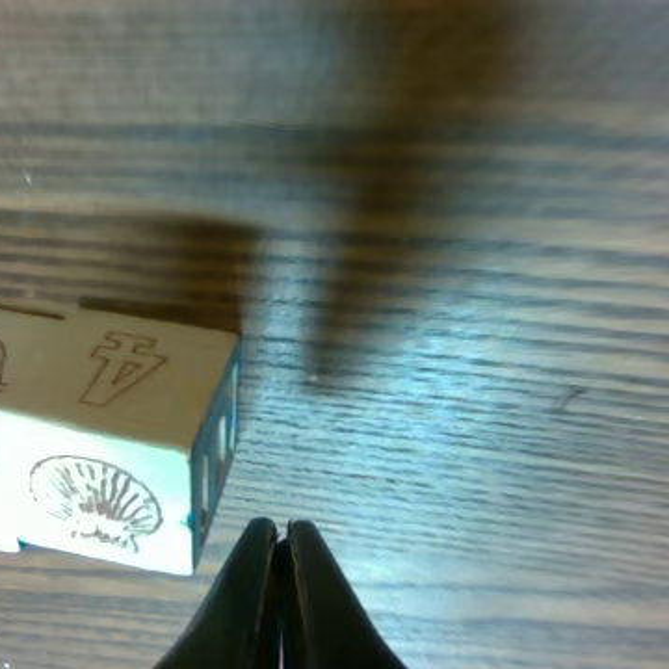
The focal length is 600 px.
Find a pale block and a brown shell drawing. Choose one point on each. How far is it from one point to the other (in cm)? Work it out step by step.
Pale block: pixel (112, 424), depth: about 8.5 cm
Brown shell drawing: pixel (88, 493), depth: about 9.0 cm
Offset across the image: about 1.2 cm
Depth offset = 9.0 - 8.5 = 0.5 cm
Total distance = sqrt(offset across the image^2 + depth offset^2) = sqrt(1.2^2 + 0.5^2) = 1.3 cm
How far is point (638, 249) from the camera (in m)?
0.085
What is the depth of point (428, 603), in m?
0.138
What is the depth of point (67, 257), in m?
0.103
